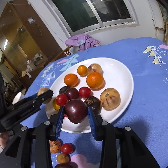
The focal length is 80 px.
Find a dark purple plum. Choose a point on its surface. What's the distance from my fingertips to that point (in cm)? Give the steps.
Where the fingertips would meet: at (76, 110), depth ≈ 12.9 cm
Dark purple plum: at (76, 111), depth ≈ 11.1 cm
Forward = object depth − fingertip depth = 11.1 − 12.9 = -1.8 cm
Right of the fingertips ≈ -0.1 cm
Down from the fingertips ≈ -0.3 cm
Total distance = √(forward² + right² + down²) = √((-1.8)² + (-0.1)² + (-0.3)²) = 1.8 cm
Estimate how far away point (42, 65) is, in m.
1.01
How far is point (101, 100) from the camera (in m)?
0.15
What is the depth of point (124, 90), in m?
0.16
